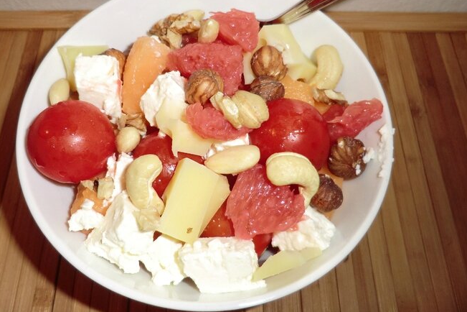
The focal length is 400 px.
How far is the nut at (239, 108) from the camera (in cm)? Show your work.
Edge pixels: (212, 105), (267, 105)
True size ≈ 2.0 cm
Size in pixels = 267 − 212 = 55 px
Depth = focal length × true size / size in pixels = 400 × 2.0 / 55 = 14.5 cm
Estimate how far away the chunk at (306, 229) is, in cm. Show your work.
Edge pixels: (273, 235), (333, 235)
True size ≈ 2.4 cm
Size in pixels = 333 − 273 = 60 px
Depth = focal length × true size / size in pixels = 400 × 2.4 / 60 = 16.0 cm
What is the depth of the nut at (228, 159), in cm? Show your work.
Edge pixels: (210, 169), (258, 148)
True size ≈ 2.2 cm
Size in pixels = √((258 − 210)² + (169 − 148)²) = 52 px
Depth = focal length × true size / size in pixels = 400 × 2.2 / 52 = 16.9 cm
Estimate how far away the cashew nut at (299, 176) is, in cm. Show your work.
Edge pixels: (267, 158), (317, 191)
True size ≈ 2.4 cm
Size in pixels = √((317 − 267)² + (191 − 158)²) = 60 px
Depth = focal length × true size / size in pixels = 400 × 2.4 / 60 = 16.0 cm
